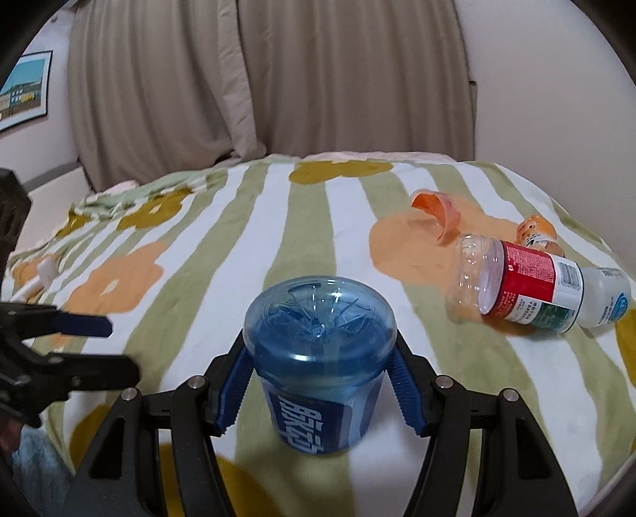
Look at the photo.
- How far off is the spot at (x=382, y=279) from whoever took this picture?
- 0.228 meters
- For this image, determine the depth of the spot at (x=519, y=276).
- 0.130 meters
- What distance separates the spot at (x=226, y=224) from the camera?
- 0.382 meters
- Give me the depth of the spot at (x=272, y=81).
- 0.738 meters
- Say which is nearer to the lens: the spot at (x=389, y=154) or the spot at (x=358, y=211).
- The spot at (x=358, y=211)
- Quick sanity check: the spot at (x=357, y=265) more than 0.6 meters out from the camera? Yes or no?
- No
